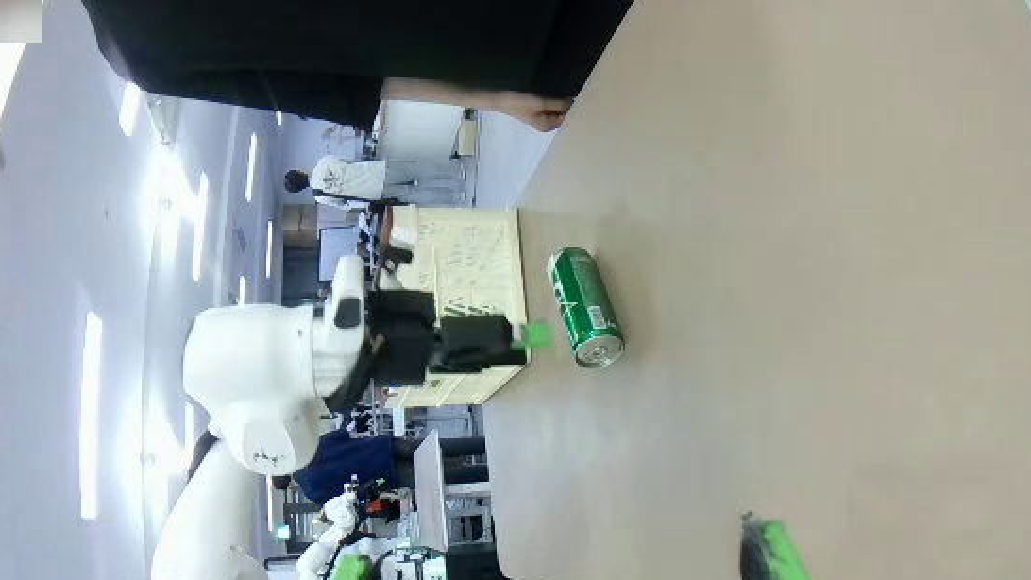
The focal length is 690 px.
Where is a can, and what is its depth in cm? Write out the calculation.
Position in the image: (584, 303)
Edge pixels: (565, 247), (605, 366)
Size in the image = sqrt((605 - 565)^2 + (366 - 247)^2) = 126 px
True size: about 13.0 cm
Distance = focal length * true size / size in the image = 690 * 13.0 / 126 = 71.2 cm
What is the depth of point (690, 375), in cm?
57.1
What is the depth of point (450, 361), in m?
0.621
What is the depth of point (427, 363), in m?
0.630
